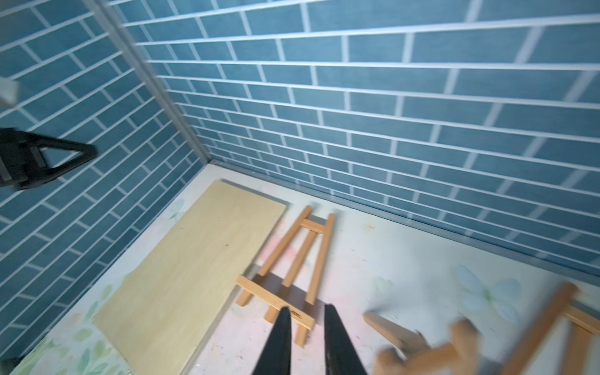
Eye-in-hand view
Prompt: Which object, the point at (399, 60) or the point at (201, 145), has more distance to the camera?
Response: The point at (201, 145).

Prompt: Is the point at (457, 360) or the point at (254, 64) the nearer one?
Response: The point at (457, 360).

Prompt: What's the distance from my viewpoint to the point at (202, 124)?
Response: 71.7cm.

